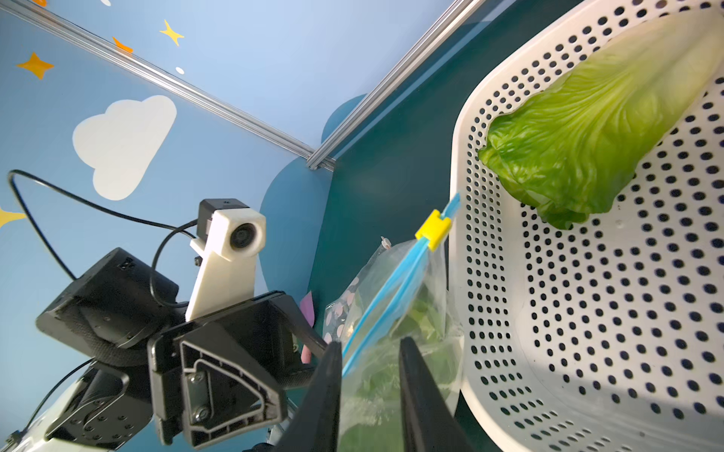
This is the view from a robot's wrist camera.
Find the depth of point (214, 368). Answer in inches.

about 5.9 in

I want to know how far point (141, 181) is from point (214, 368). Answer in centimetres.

about 73.3 cm

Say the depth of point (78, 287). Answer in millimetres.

about 196 mm

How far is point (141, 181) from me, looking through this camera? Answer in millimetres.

about 667 mm

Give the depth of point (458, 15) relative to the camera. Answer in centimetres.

about 43.3 cm

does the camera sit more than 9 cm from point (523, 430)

yes

